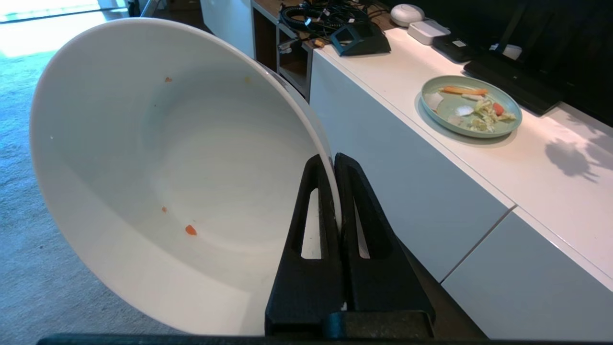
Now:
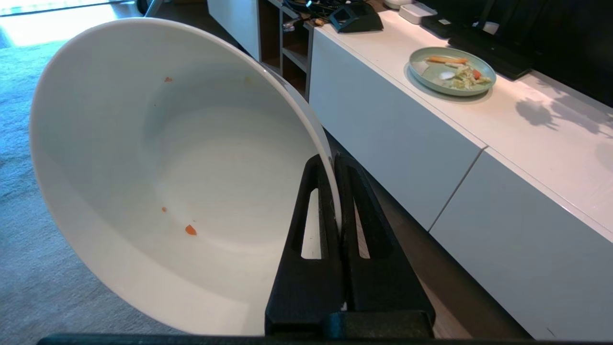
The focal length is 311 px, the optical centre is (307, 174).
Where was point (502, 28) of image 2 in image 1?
[526, 52]
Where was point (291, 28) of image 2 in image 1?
[288, 49]
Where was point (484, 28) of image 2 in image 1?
[505, 53]
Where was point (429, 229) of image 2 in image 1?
[441, 281]
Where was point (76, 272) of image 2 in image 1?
[42, 326]
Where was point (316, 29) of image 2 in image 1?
[315, 52]
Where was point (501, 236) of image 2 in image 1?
[529, 308]
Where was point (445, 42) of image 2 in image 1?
[460, 67]
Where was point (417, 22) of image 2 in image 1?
[428, 42]
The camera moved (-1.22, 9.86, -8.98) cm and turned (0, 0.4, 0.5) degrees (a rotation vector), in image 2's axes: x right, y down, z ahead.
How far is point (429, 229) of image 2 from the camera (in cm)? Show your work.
Same point in image 1: (441, 281)
Lens distortion: small
Corrected for the turn = (441, 281) rotated by (0, -0.4, -0.5) degrees = (439, 280)
Shift in y = 280 - 229 = 51 px
Pixels from centre = 280 - 174 = 106 px
Depth = (focal length × move down - pixels from centre × move ahead) / shift = (311 × 9.86 - 106 × (-8.98)) / 51 = (3066.46 - (-951.88)) / 51 = 4018.34 / 51 = 78.8 cm
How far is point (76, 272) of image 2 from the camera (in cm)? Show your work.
Same point in image 1: (42, 326)
Lens distortion: small
Corrected for the turn = (42, 326) rotated by (0, -0.4, -0.5) degrees = (40, 329)
Shift in y = 329 - 272 = 57 px
Pixels from centre = 329 - 174 = 155 px
Depth = (focal length × move down - pixels from centre × move ahead) / shift = (311 × 9.86 - 155 × (-8.98)) / 57 = (3066.46 - (-1391.9)) / 57 = 4458.36 / 57 = 78.2 cm
